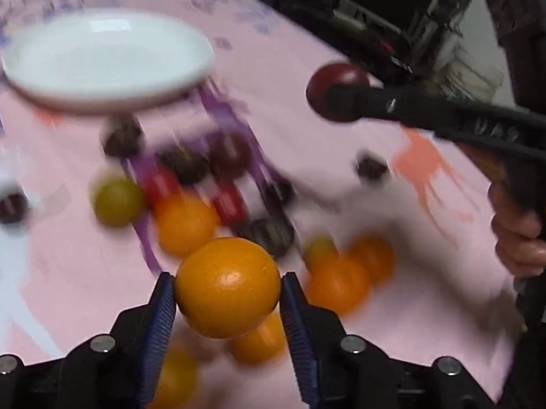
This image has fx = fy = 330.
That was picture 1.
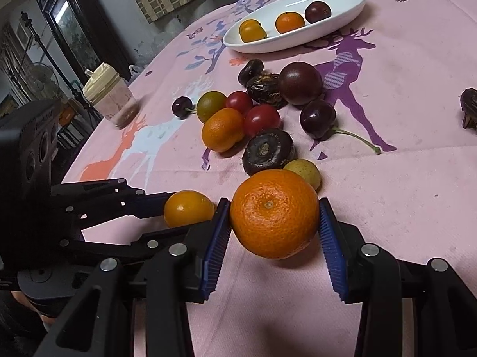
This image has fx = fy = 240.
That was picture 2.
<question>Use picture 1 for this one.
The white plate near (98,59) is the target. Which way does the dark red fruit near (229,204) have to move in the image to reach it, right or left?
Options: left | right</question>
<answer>left</answer>
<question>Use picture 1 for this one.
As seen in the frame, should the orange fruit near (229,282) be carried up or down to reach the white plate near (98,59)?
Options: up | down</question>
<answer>up</answer>
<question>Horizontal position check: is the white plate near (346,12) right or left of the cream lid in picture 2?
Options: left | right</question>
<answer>right</answer>
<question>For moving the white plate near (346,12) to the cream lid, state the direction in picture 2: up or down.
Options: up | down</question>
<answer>down</answer>
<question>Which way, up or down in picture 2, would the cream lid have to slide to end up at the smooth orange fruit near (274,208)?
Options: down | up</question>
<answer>down</answer>
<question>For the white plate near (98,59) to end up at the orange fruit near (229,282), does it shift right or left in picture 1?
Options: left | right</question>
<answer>right</answer>
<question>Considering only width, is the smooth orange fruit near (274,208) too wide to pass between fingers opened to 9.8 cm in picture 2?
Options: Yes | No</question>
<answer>No</answer>
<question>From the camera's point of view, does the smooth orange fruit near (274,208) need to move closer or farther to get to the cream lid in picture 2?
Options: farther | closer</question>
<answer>farther</answer>
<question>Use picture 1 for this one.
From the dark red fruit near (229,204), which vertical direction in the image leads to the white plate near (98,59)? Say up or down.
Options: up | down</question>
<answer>up</answer>
